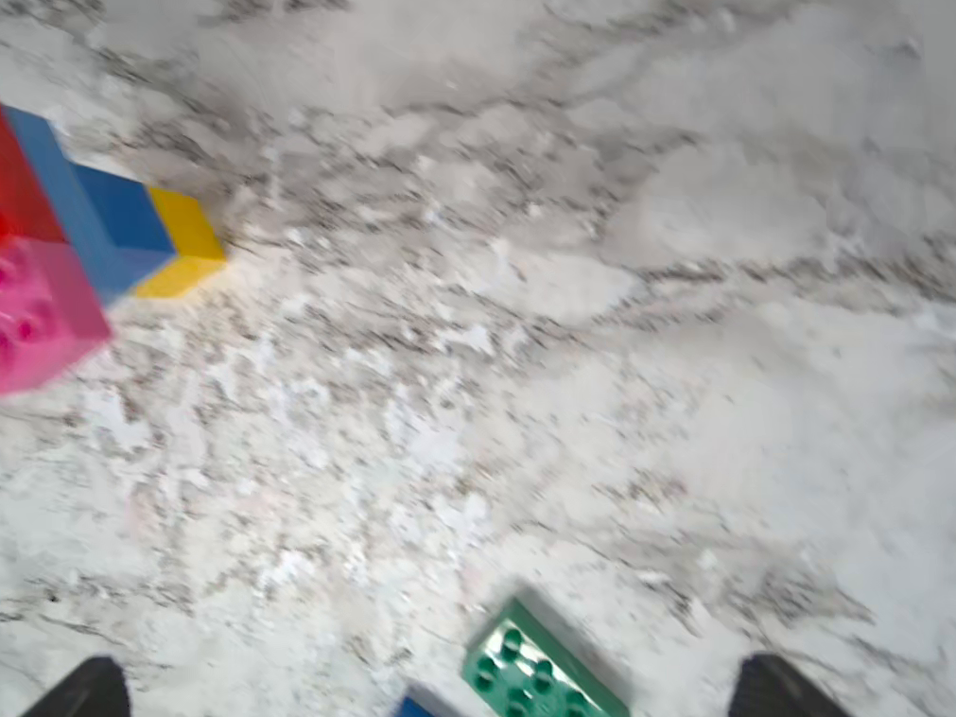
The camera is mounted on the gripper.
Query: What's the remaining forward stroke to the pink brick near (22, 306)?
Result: 98 mm.
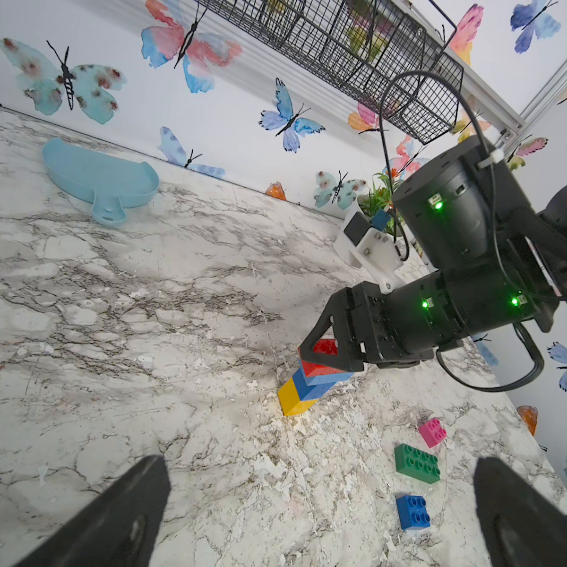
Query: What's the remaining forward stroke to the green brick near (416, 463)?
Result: 229 mm.
